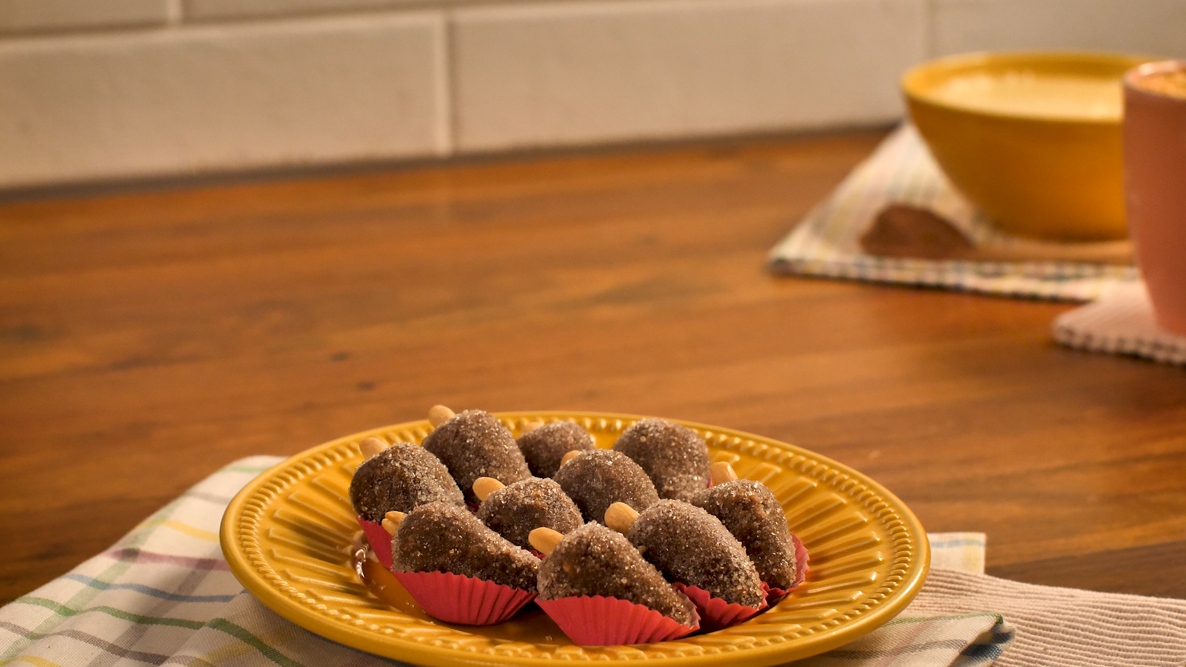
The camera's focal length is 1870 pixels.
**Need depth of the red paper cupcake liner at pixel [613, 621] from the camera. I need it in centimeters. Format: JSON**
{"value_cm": 54.2}

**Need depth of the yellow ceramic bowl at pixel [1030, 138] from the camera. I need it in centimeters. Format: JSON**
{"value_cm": 87.8}

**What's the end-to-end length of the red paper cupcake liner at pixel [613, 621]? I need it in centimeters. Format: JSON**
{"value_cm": 4.8}

